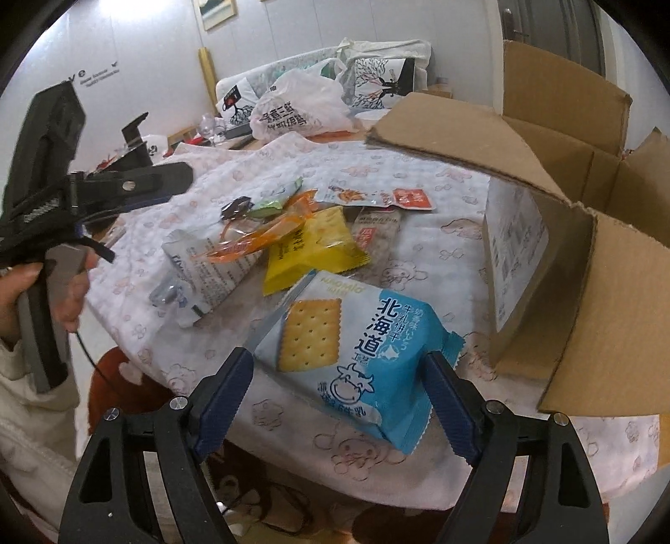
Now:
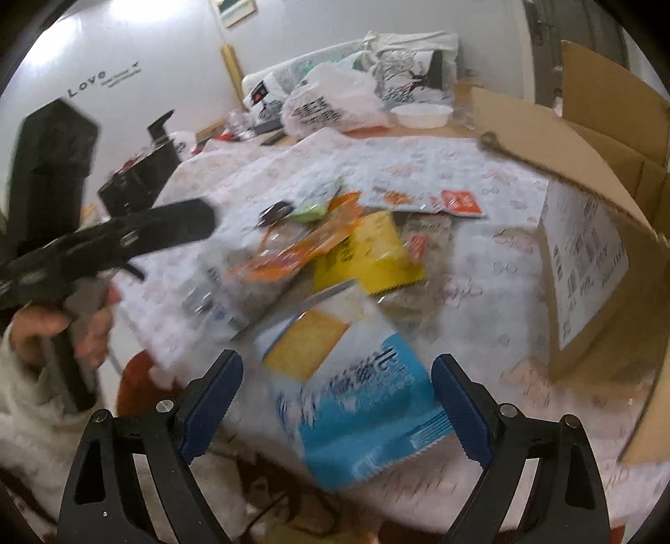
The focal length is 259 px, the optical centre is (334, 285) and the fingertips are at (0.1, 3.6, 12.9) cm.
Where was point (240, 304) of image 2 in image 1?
[202, 291]
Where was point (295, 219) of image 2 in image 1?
[254, 214]
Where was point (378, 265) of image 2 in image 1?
[327, 252]
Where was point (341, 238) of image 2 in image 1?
[292, 227]
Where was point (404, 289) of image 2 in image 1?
[349, 273]
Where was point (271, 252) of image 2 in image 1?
[230, 242]
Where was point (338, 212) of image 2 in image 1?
[294, 207]
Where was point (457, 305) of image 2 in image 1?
[402, 288]
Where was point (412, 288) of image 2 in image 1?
[357, 273]
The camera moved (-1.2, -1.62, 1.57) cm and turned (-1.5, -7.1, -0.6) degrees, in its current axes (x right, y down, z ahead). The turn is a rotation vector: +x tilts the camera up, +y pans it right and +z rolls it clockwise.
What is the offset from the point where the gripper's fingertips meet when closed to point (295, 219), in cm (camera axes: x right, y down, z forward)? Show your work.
Same point in image 1: (254, 214)
Lens distortion: too large to triangulate
Depth by eye ≈ 20.7 cm
Right of the camera ≈ -3.2 cm
Down from the camera ≈ -5.4 cm
From the fingertips = (right, down, depth) - fingertips = (-3.2, -5.4, 20.7) - (0.1, 3.6, 12.9) = (-3.3, -9.0, 7.8) cm
Would closing now pinch that exact spot? no
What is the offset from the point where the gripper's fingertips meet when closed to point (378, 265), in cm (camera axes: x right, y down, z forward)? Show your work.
Same point in image 1: (327, 252)
Lens distortion: small
Without the rotation = (327, 252) rotated by (1.5, 7.1, 0.6) degrees = (360, 245)
Shift in y = 245 - 265 = -20 px
Pixels from centre = 245 - 285 = -40 px
Depth = (focal length × move down - pixels from centre × move ahead) / shift = (259 × (-1.62) - (-40) × 1.57) / (-20) = (-419.58 - (-62.8)) / (-20) = -356.78 / (-20) = 17.8 cm
Right of the camera = (x - centre x) × depth / focal length = (378 - 334) × 17.8 / 259 = 3.0 cm
Down from the camera = (y - centre y) × depth / focal length = (265 - 285) × 17.8 / 259 = -1.4 cm
From the fingertips = (right, down, depth) - fingertips = (3.0, -1.4, 17.8) - (0.1, 3.6, 12.9) = (2.9, -5.0, 4.9) cm
Would closing now pinch that exact spot? no
